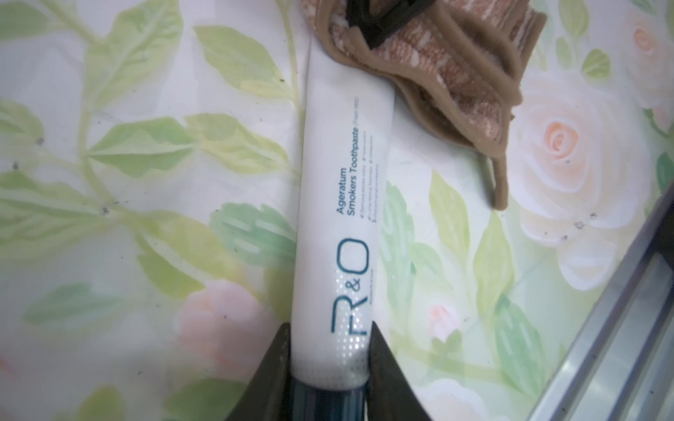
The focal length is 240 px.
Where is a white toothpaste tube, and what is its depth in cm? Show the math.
Pixel: (349, 98)
Opposite edges: (297, 229), (379, 235)
Span in pixels = √((379 - 297)² + (235 - 229)²) = 82 px
Real span ≈ 3.4 cm
Depth = focal length × real span / span in pixels = 240 × 3.4 / 82 = 10.0 cm
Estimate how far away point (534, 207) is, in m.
0.136
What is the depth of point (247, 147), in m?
0.100
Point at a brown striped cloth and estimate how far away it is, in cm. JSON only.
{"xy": [455, 59], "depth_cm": 10.9}
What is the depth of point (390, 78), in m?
0.112
